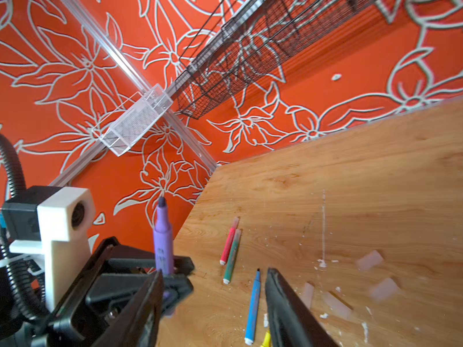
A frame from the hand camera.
Prompt: Suppose a depth-based mist overlay is applied to the picture. Which of the purple pen at x=162, y=227 or the blue pen at x=253, y=311 would be hidden more by the mist?
Response: the blue pen

Prompt: Assuming they are the same real size, which would fill less of this camera's frame, the purple pen at x=162, y=227 or the blue pen at x=253, y=311?
Response: the blue pen

Prompt: Turn the image a quarter turn counterclockwise. Which of the blue pen at x=253, y=311 or the purple pen at x=162, y=227 would then be further left?
Response: the purple pen

